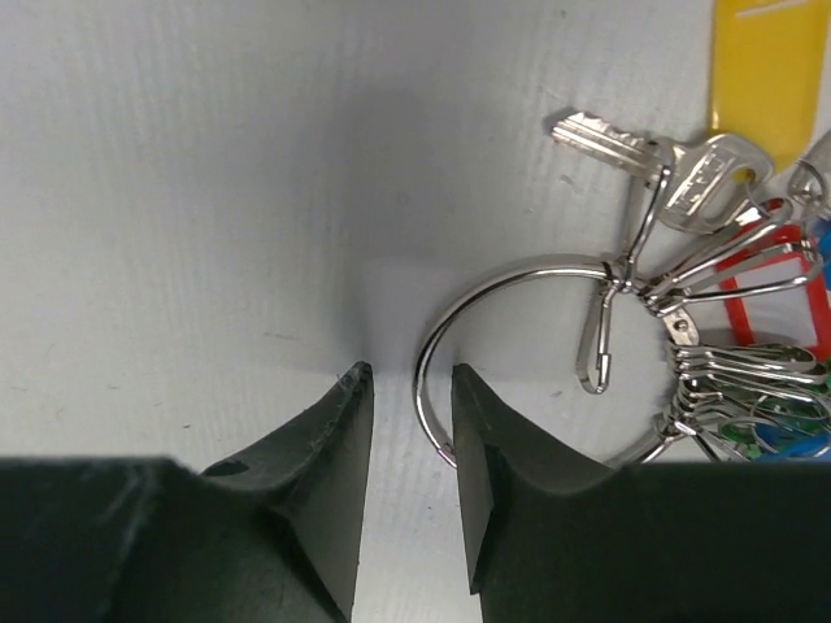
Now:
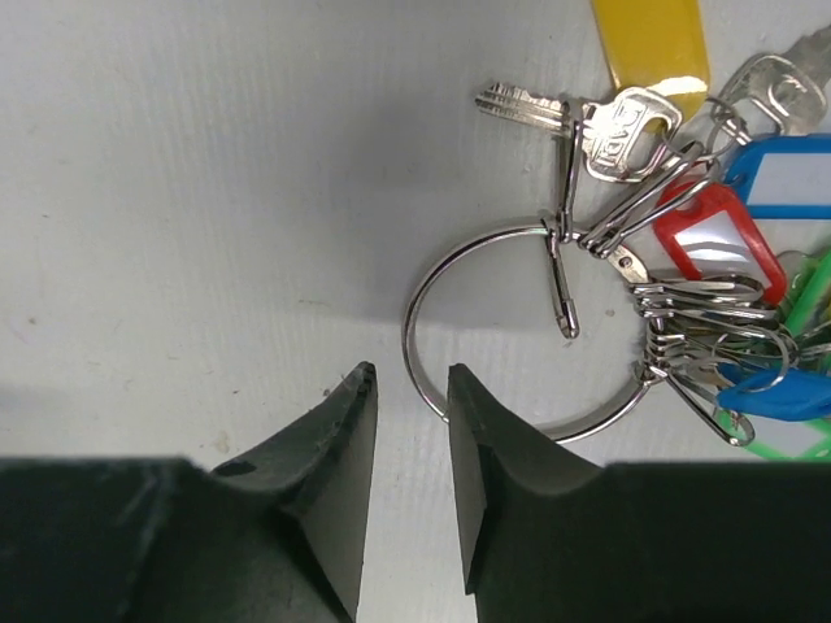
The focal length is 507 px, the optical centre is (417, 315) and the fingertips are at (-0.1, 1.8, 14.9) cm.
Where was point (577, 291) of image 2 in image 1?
[616, 345]
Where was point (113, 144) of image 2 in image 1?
[50, 144]
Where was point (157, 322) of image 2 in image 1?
[98, 347]
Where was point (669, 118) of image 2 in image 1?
[758, 170]
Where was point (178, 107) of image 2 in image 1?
[130, 108]
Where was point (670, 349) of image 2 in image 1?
[702, 406]
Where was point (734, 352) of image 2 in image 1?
[771, 412]
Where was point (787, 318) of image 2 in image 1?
out of view
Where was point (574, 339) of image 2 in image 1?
[600, 392]
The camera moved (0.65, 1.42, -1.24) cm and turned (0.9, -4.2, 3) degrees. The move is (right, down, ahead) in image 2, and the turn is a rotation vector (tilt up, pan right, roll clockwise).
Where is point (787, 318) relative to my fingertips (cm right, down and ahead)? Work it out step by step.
In image 1: out of view, so can't triangulate
Estimated depth: about 15.0 cm
Right of the camera: about 11.1 cm
Down from the camera: about 0.1 cm
From the fingertips = (right, down, depth) - fingertips = (11.1, 0.1, 15.0) - (-0.1, 1.8, 14.9) = (11.2, -1.7, 0.1) cm
Between the fingers? no
